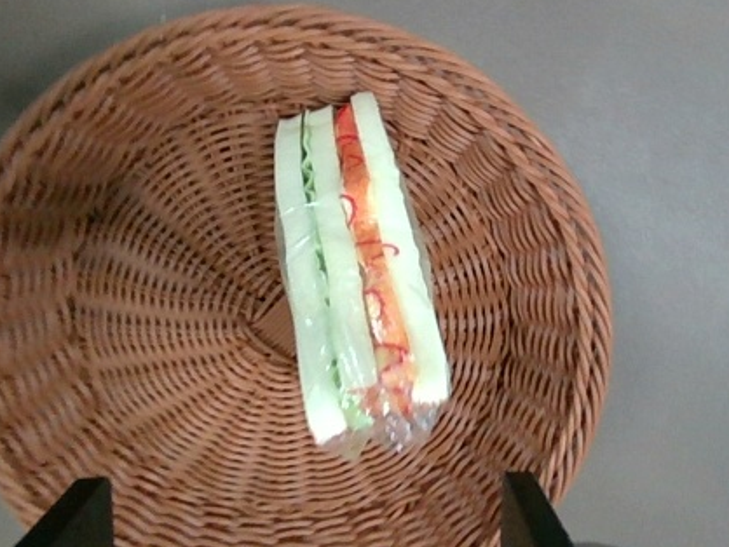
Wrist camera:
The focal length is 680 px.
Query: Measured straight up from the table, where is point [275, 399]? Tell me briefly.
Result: Its height is 1.5 centimetres.
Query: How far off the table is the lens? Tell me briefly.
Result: It's 34.2 centimetres up.
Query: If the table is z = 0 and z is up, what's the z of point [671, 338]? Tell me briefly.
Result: Its height is 0.0 centimetres.
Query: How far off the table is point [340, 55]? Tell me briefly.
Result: It's 5.1 centimetres up.
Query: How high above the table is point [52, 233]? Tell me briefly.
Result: Its height is 2.7 centimetres.
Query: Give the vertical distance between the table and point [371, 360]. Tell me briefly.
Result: It's 12.4 centimetres up.
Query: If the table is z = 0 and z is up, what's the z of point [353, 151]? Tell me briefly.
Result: Its height is 6.0 centimetres.
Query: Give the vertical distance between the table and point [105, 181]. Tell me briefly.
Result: It's 1.6 centimetres up.
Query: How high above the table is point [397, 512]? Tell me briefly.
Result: Its height is 2.1 centimetres.
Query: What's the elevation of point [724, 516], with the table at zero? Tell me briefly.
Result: It's 0.0 centimetres up.
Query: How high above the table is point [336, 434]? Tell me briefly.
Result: It's 13.5 centimetres up.
